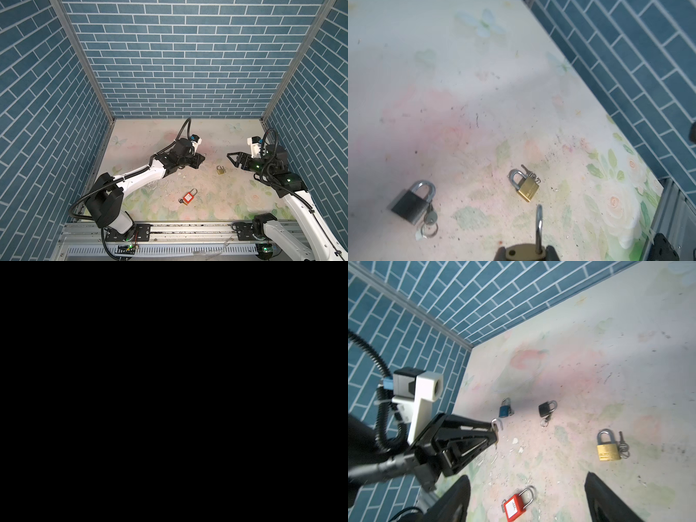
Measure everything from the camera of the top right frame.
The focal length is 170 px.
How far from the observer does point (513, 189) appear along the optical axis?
290 mm

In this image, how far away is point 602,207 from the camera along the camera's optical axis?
354 mm

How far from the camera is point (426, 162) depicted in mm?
254

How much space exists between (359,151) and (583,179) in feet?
1.250

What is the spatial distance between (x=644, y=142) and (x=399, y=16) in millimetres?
693

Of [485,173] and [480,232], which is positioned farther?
[485,173]

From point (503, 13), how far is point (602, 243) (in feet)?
1.934

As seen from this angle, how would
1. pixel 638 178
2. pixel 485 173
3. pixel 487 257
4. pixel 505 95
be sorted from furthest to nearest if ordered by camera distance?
1. pixel 638 178
2. pixel 505 95
3. pixel 485 173
4. pixel 487 257

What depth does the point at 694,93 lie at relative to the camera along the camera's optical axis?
43.7 cm

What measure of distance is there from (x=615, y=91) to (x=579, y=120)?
0.197 metres

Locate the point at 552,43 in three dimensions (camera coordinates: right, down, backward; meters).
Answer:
(0.095, -0.249, -0.579)

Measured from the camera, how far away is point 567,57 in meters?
0.638

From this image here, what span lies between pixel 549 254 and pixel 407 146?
0.254m

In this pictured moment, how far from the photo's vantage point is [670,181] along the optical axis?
0.521 m

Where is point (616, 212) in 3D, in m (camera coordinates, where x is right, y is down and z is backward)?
(0.213, 0.173, -0.366)

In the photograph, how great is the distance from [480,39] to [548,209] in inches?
15.16

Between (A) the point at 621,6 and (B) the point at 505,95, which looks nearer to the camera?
(B) the point at 505,95

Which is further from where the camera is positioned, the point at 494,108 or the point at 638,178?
the point at 638,178

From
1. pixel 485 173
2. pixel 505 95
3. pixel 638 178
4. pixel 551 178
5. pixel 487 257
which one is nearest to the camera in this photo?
pixel 487 257

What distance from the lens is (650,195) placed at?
446 millimetres

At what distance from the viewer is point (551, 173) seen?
0.340 meters

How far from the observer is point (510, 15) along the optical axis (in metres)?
0.543

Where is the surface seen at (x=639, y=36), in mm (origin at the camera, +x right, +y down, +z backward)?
(307, -223, -482)
